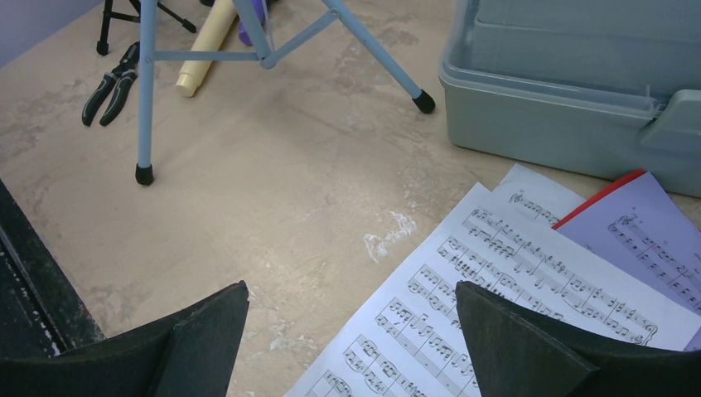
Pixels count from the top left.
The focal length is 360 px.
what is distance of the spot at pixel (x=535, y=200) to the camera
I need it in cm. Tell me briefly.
The spot at pixel (x=535, y=200) sits about 35.8 cm away.

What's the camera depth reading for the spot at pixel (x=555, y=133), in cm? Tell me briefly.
It's about 31.8 cm away.

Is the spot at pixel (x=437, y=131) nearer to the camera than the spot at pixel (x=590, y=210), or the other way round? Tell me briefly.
That would be the spot at pixel (x=590, y=210).

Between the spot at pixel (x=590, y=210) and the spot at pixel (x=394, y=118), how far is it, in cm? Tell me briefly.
Roughly 23.4 cm in a straight line.

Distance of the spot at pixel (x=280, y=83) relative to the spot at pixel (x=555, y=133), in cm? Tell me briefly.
Roughly 35.8 cm.

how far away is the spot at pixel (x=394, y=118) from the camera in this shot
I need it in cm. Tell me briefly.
About 44.4 cm.

